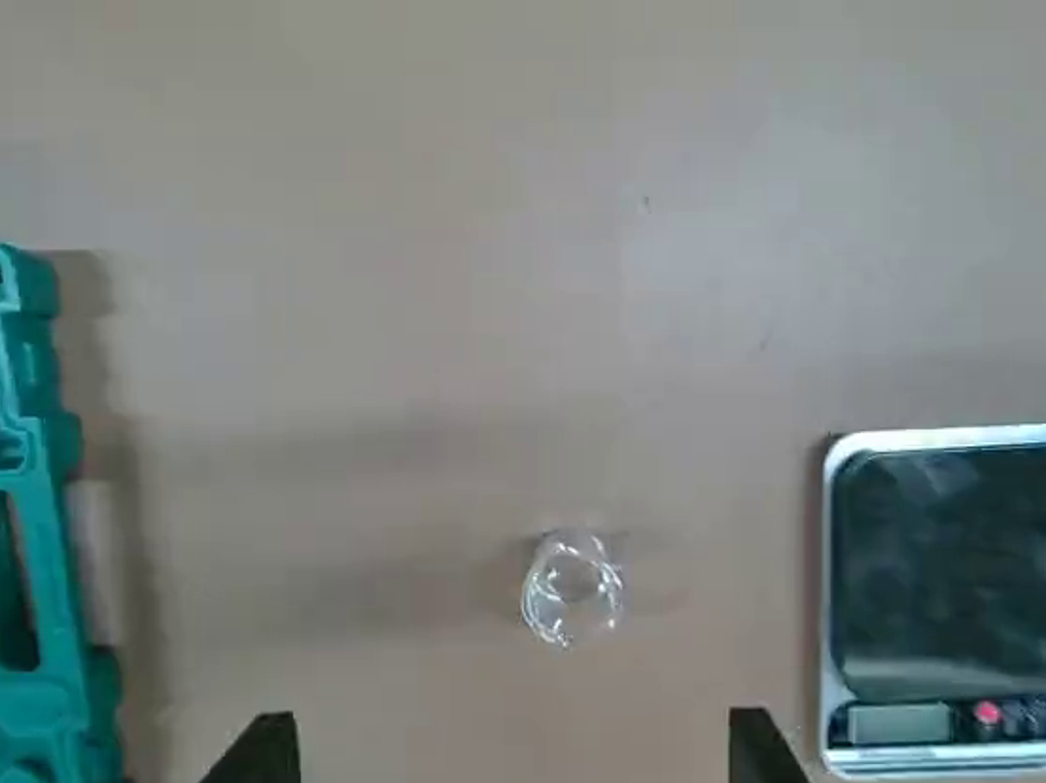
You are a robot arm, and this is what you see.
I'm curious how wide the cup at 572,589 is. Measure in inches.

Something like 2.3 inches.

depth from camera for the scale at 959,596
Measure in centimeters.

It's about 39.2 centimeters away.

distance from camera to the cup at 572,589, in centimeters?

The camera is 41.9 centimeters from the cup at 572,589.

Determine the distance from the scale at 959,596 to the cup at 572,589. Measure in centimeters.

That's roughly 21.0 centimeters.

